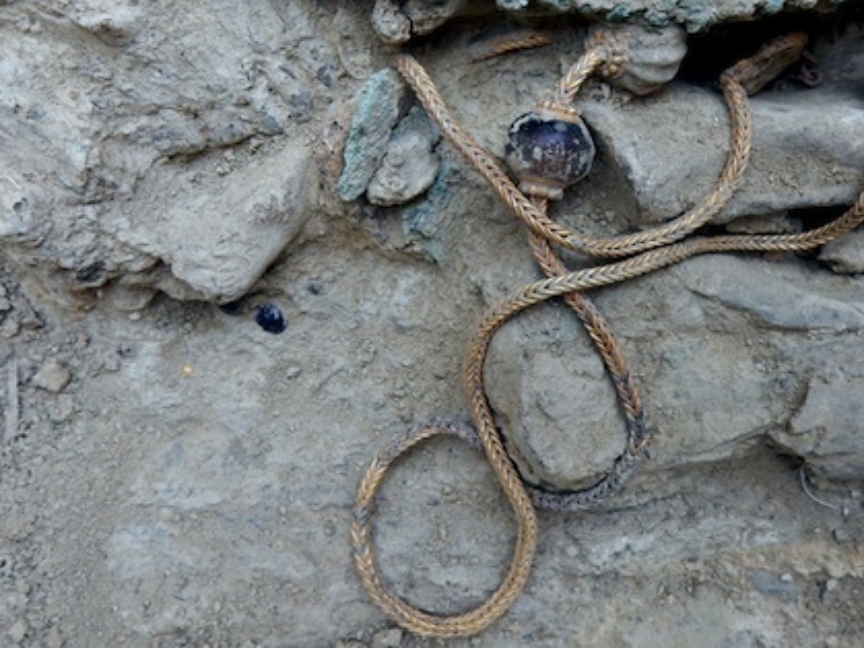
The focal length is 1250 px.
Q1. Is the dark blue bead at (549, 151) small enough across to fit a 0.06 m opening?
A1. yep

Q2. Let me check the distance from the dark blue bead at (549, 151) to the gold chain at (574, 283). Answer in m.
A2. about 0.038 m

